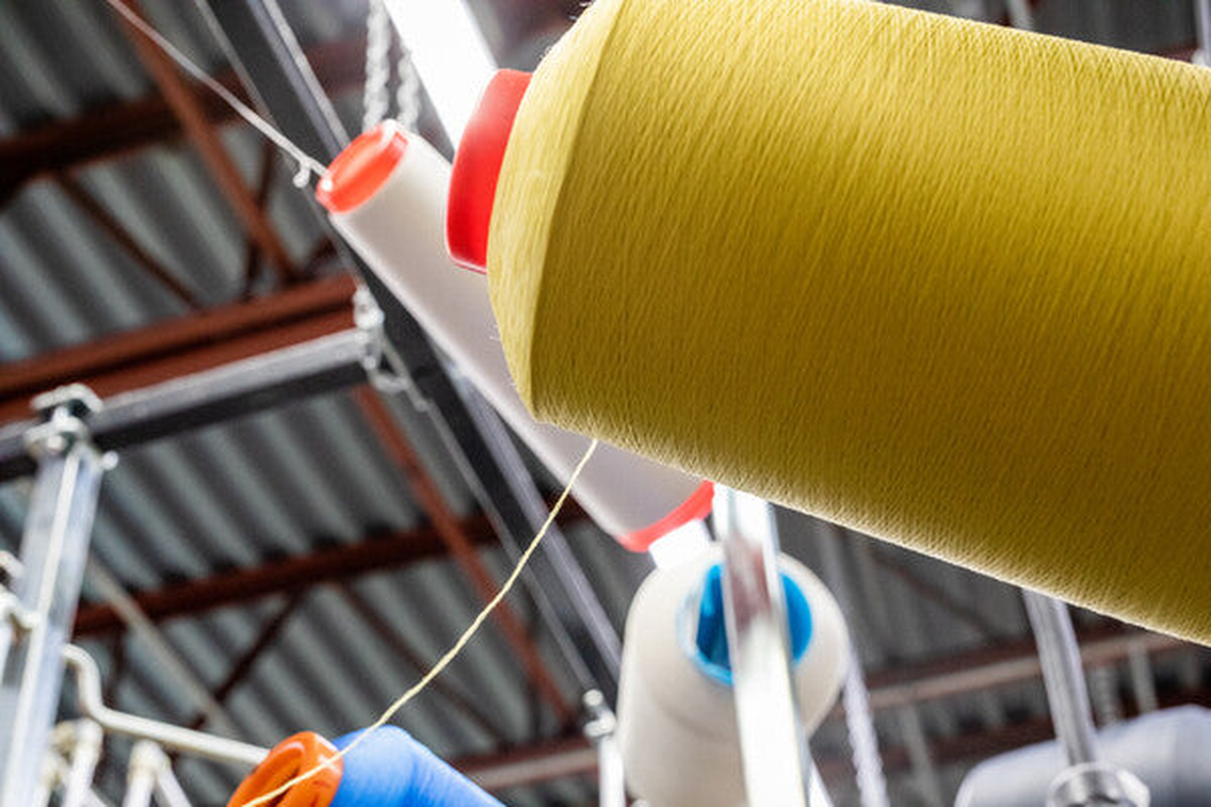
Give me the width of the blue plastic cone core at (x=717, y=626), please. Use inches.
Probably around 2.2 inches.
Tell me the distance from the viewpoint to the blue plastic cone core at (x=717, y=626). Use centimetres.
Close to 98.2 centimetres.
